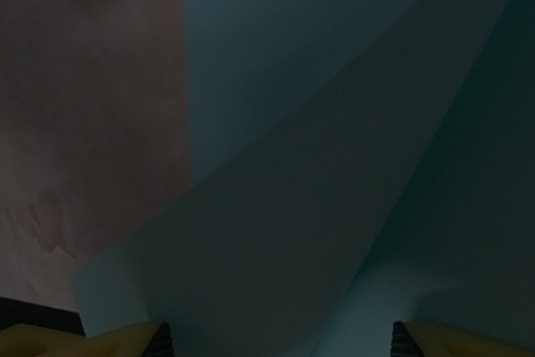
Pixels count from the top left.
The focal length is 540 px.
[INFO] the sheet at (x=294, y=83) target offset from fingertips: Right by 2 millimetres; up by 38 millimetres; forward by 30 millimetres.
